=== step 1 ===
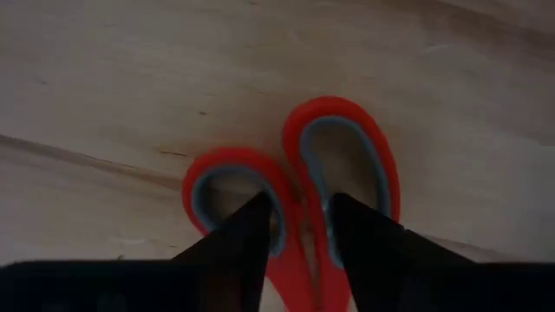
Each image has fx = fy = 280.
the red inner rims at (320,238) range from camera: 0.104 m.
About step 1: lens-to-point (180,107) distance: 0.093 m.
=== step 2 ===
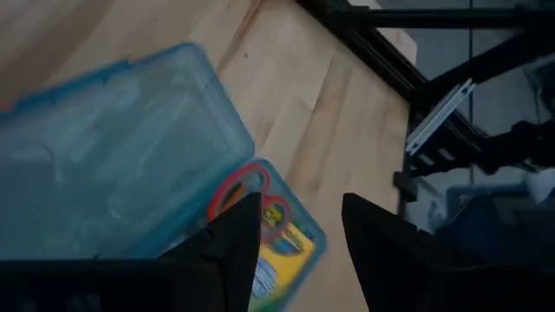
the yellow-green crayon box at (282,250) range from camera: 0.266 m.
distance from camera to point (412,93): 0.534 m.
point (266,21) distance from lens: 0.401 m.
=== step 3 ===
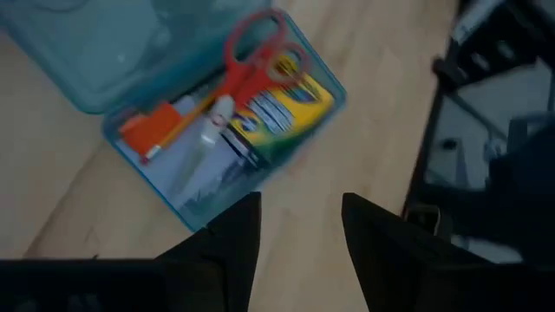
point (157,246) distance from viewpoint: 0.248 m.
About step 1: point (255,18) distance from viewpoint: 0.083 m.
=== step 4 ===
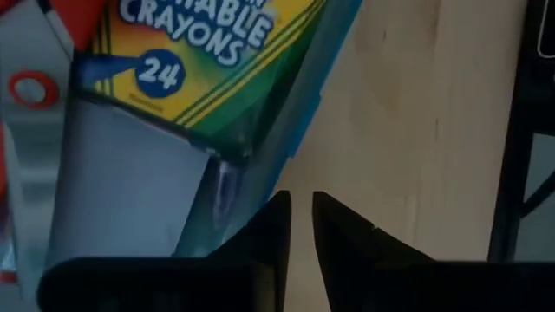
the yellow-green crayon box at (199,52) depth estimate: 0.091 m.
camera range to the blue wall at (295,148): 0.134 m.
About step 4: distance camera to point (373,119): 0.146 m.
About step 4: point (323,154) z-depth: 0.142 m.
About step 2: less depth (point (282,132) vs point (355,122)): Point (282,132).
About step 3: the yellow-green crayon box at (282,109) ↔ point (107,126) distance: 0.154 m.
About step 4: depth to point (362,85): 0.142 m.
